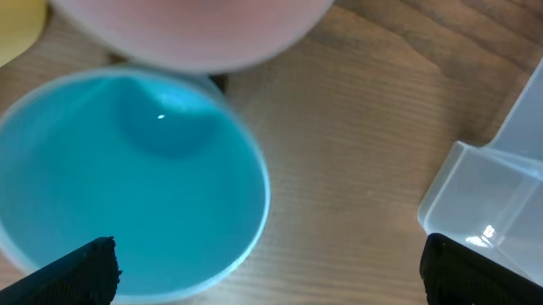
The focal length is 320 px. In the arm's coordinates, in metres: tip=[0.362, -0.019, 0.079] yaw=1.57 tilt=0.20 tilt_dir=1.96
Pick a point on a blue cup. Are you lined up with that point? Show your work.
Blue cup: at (121, 157)
Where the gripper would land: (252, 222)
Gap right in the image ≈ -0.054 m
Gap up in the image ≈ 0.002 m
Image right, in the arm's axes = (cos(yaw), sin(yaw)) = (cos(1.57), sin(1.57)) = (0.001, 1.000)
Image up, in the arm's axes = (-sin(yaw), cos(yaw)) = (-1.000, 0.001)
Move = gap right × image right + gap up × image up = -0.054 × (0.001, 1.000) + 0.002 × (-1.000, 0.001) = (-0.002, -0.054) m
New position = tip + move = (0.362, -0.019) + (-0.002, -0.054) = (0.360, -0.073) m
Length of the move = √((-0.002)² + (-0.054)²) = 0.054 m
Lined up (within 0.02 m)? 0.054 ≥ 0.02, so no
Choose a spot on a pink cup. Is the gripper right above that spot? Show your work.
Pink cup: at (192, 16)
Where the gripper would land: (252, 222)
Gap right in the image ≈ -0.017 m
Gap up in the image ≈ 0.065 m
Image right, in the arm's axes = (cos(yaw), sin(yaw)) = (cos(1.57), sin(1.57)) = (0.001, 1.000)
Image up, in the arm's axes = (-sin(yaw), cos(yaw)) = (-1.000, 0.001)
Move = gap right × image right + gap up × image up = -0.017 × (0.001, 1.000) + 0.065 × (-1.000, 0.001) = (-0.065, -0.017) m
New position = tip + move = (0.362, -0.019) + (-0.065, -0.017) = (0.297, -0.036) m
Length of the move = √((-0.065)² + (-0.017)²) = 0.067 m
Lined up (within 0.02 m)? 0.067 ≥ 0.02, so no
